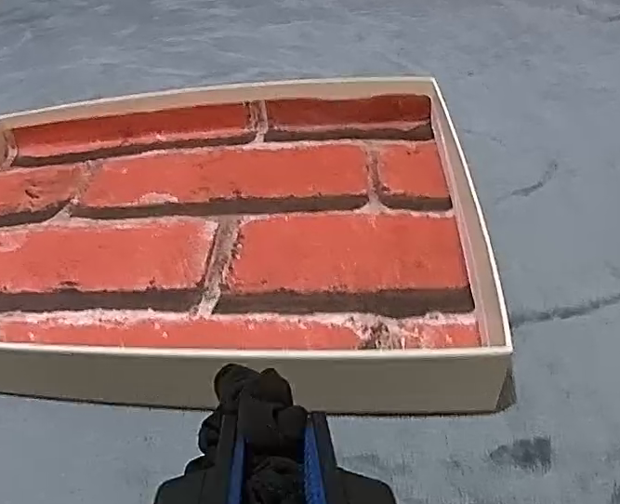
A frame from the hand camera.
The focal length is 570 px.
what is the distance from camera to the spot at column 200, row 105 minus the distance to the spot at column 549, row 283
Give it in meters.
by 0.136 m
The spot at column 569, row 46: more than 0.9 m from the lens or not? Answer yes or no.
no
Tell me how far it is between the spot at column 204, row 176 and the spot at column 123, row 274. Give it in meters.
Best guess: 0.096 m.
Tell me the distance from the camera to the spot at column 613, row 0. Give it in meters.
Somewhere near 0.590 m.
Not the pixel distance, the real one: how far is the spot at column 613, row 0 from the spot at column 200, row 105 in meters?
About 0.539 m.
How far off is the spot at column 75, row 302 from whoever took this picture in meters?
Looks like 0.266 m.
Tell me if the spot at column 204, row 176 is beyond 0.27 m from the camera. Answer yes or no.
yes
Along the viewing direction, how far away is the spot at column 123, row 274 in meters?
It's about 0.281 m away.
